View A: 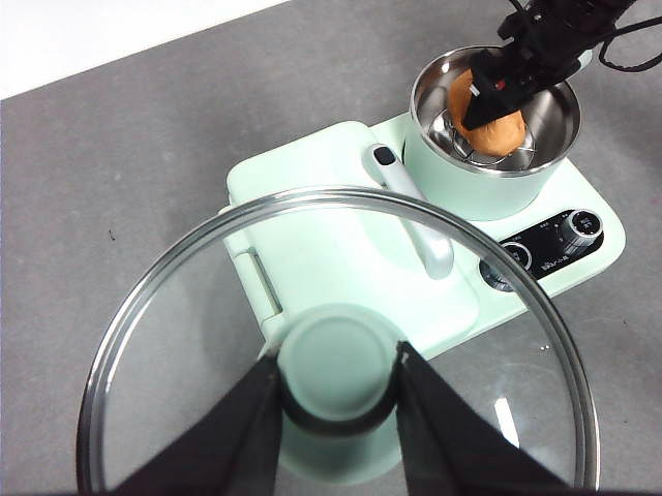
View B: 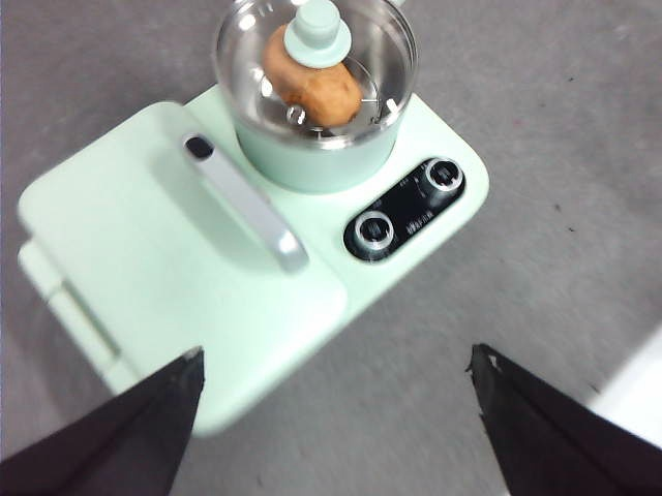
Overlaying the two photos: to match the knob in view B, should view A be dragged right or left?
left
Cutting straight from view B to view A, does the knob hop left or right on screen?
right
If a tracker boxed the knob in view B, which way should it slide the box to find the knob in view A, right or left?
right
